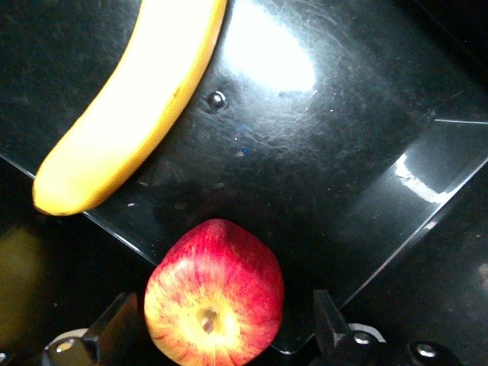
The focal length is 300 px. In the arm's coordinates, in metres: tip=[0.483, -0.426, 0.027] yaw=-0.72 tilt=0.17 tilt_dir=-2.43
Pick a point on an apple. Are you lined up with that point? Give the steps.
Apple: at (214, 296)
Going straight down, the gripper lands at: (227, 298)
Gap right in the picture ≈ -0.002 m
Gap up in the picture ≈ 0.021 m
Picture right, in the arm's axes = (cos(yaw), sin(yaw)) = (cos(-0.72), sin(-0.72)) = (0.752, -0.659)
Picture up, in the arm's axes = (-sin(yaw), cos(yaw)) = (0.659, 0.752)
Move = gap right × picture right + gap up × picture up = -0.002 × (0.752, -0.659) + 0.021 × (0.659, 0.752) = (0.012, 0.017) m
Target = tip + move = (0.483, -0.426) + (0.012, 0.017) = (0.495, -0.409) m
Length of the move = √(0.012² + 0.017²) = 0.021 m
Lined up (within 0.02 m)? 0.021 ≥ 0.02, so no
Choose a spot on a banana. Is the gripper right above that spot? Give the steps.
Banana: at (149, 88)
Going straight down, the gripper lands at: (227, 298)
Gap right in the picture ≈ -0.032 m
Gap up in the picture ≈ 0.112 m
Picture right, in the arm's axes = (cos(yaw), sin(yaw)) = (cos(-0.72), sin(-0.72)) = (0.752, -0.659)
Picture up, in the arm's axes = (-sin(yaw), cos(yaw)) = (0.659, 0.752)
Move = gap right × picture right + gap up × picture up = -0.032 × (0.752, -0.659) + 0.112 × (0.659, 0.752) = (0.050, 0.105) m
Target = tip + move = (0.483, -0.426) + (0.050, 0.105) = (0.533, -0.321) m
Length of the move = √(0.050² + 0.105²) = 0.116 m
Lined up (within 0.02 m)? 0.116 ≥ 0.02, so no
